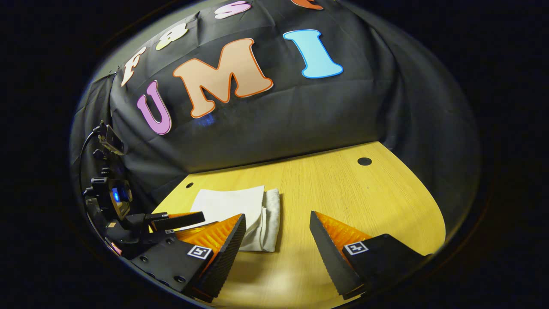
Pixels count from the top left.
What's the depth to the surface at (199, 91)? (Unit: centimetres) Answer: 43.8 cm
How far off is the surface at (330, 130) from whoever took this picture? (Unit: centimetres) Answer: 51.4 cm
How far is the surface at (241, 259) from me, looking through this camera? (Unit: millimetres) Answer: 236 mm
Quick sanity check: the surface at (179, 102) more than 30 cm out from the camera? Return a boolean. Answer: true
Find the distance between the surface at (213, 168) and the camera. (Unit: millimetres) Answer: 697 mm
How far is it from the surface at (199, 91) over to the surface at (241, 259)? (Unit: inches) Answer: 25.7 in
